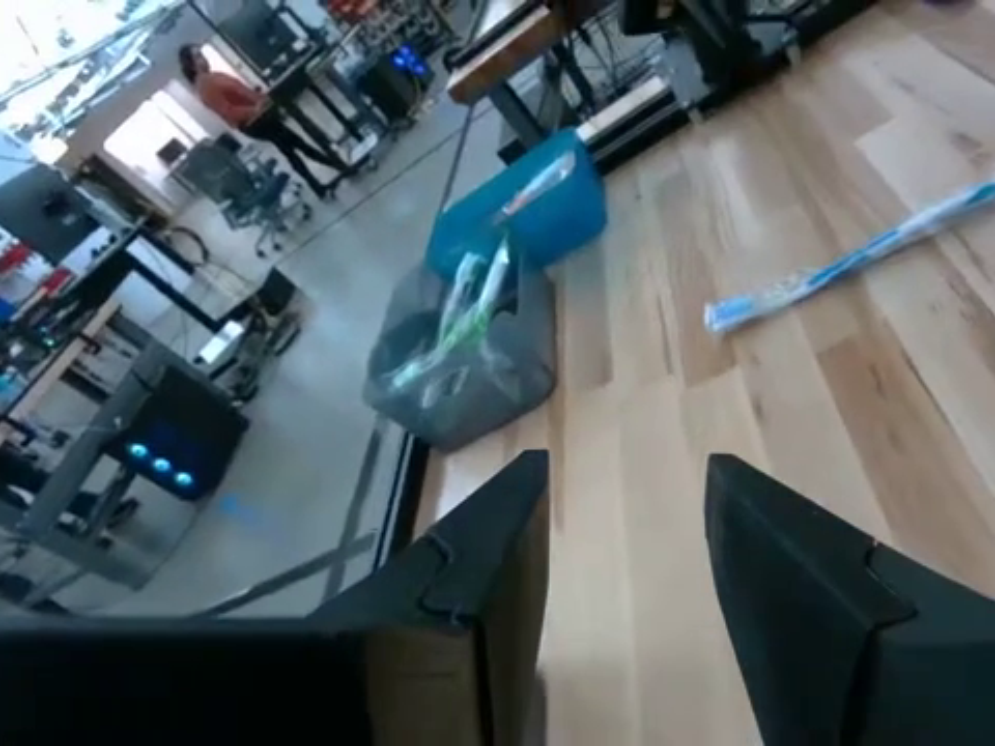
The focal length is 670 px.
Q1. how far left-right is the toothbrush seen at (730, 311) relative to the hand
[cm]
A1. 9.4 cm to the right

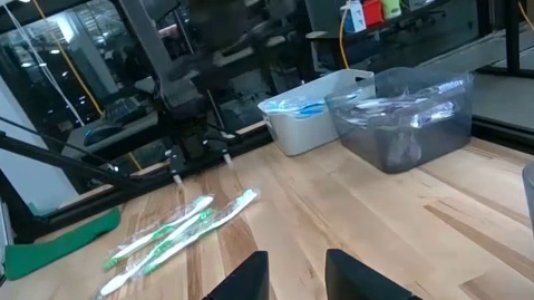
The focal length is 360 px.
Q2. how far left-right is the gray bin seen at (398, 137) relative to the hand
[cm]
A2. 14.7 cm to the right

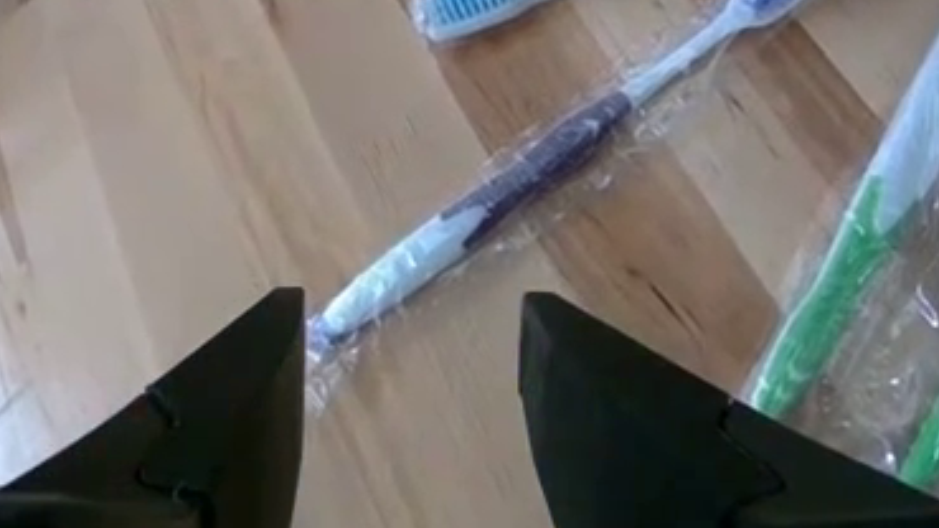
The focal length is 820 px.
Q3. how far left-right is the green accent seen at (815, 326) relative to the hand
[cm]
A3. 9.8 cm to the right

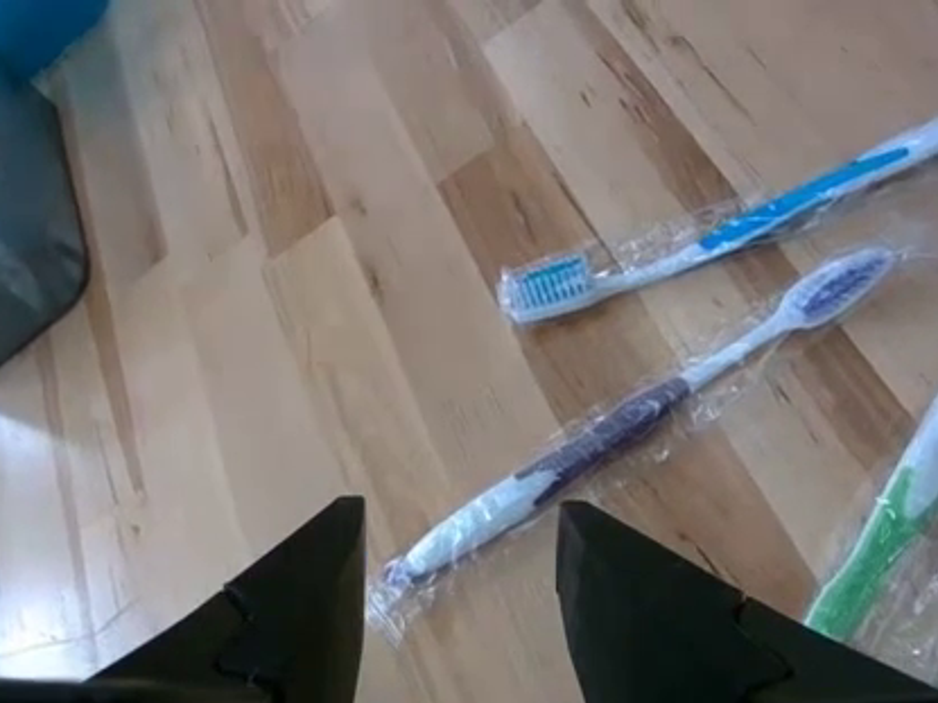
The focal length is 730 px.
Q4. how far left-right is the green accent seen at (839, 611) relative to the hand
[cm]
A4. 10.4 cm to the right

